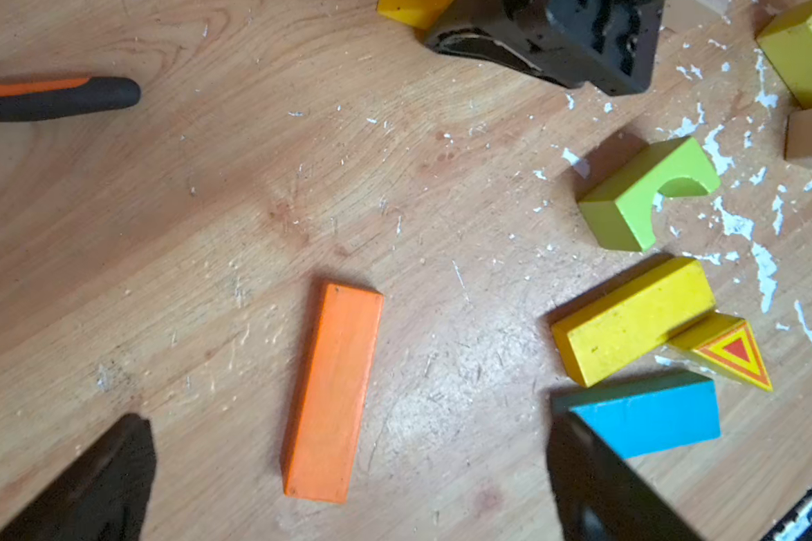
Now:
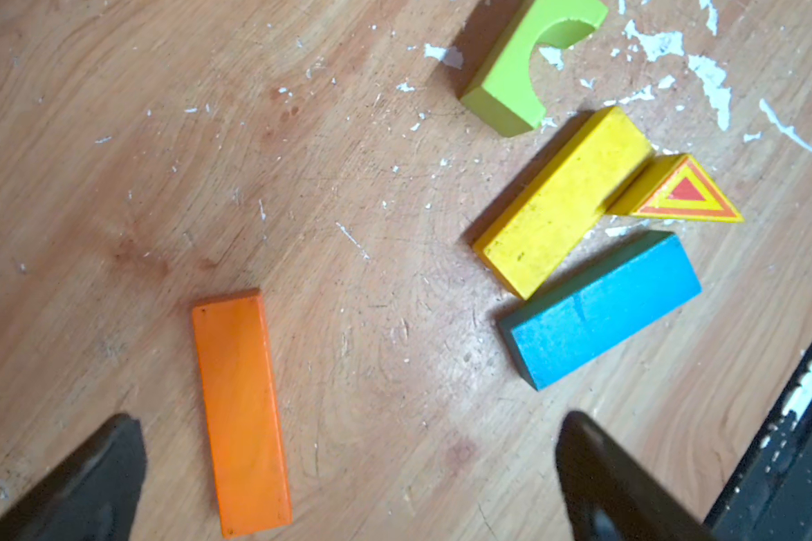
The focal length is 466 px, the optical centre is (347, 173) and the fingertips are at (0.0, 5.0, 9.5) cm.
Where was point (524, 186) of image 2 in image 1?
[606, 294]
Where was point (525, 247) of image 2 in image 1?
[599, 343]
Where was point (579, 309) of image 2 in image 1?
[624, 412]
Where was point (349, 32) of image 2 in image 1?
[511, 113]
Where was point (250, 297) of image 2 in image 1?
[374, 294]
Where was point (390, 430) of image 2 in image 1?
[438, 456]
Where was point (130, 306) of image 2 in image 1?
[267, 260]
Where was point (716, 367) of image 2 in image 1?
[707, 506]
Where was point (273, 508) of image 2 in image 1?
[335, 483]
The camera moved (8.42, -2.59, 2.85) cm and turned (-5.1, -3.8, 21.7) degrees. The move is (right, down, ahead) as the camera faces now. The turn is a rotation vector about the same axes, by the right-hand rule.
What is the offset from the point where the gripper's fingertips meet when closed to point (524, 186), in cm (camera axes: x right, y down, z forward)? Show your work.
Same point in image 1: (606, 294)
Lens distortion: small
With the camera's turn undone = (606, 294) rotated by (5.1, 3.8, -21.7) degrees = (665, 143)
Disparity in x = 665 - 524 = 141 px
Pixels from centre = 665 - 347 = 318 px
Depth = (focal length × move right - pixels from centre × move ahead) / disparity = (466 × 8.42 - 318 × 2.85) / 141 = (3923.72 - 906.3) / 141 = 3017.42 / 141 = 21.4 cm
Right of the camera = (x - centre x) × depth / focal length = (524 - 347) × 21.4 / 466 = 8.1 cm
Down from the camera = (y - centre y) × depth / focal length = (186 - 173) × 21.4 / 466 = 0.6 cm
From the fingertips = (right, down, depth) - fingertips = (8.1, 0.6, 21.4) - (0.0, 5.0, 9.5) = (8.1, -4.4, 11.9) cm
Between the fingers? no
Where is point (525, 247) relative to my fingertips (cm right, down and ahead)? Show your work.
Same point in image 1: (599, 343)
Lens distortion: small
With the camera's turn undone = (599, 343) rotated by (5.1, 3.8, -21.7) degrees = (674, 192)
Disparity in x = 674 - 525 = 149 px
Pixels from centre = 674 - 347 = 327 px
Depth = (focal length × move right - pixels from centre × move ahead) / disparity = (466 × 8.42 - 327 × 2.85) / 149 = (3923.72 - 931.95) / 149 = 2991.77 / 149 = 20.1 cm
Right of the camera ≈ 7.7 cm
Down from the camera ≈ 3.0 cm
From the fingertips = (right, down, depth) - fingertips = (7.7, 3.0, 20.1) - (0.0, 5.0, 9.5) = (7.7, -2.0, 10.6) cm
Between the fingers? no
